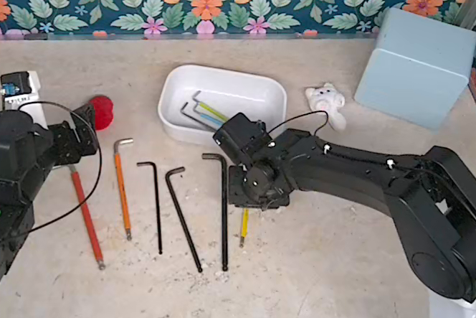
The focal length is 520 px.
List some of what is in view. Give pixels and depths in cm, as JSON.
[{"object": "medium black hex key", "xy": [181, 214], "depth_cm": 95.1}, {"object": "thin black hex key", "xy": [138, 163], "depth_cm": 101.6}, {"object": "red handled hex key", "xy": [101, 264], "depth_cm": 89.3}, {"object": "orange handled hex key", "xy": [125, 140], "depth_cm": 104.6}, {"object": "red plush apple", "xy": [101, 105], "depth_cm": 109.2}]
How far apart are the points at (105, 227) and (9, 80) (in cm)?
37.0
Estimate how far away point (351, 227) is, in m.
0.933
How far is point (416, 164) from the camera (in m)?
0.558
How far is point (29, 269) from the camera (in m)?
0.896
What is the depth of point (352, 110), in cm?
109.8
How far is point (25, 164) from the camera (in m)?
0.622
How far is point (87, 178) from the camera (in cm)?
100.6
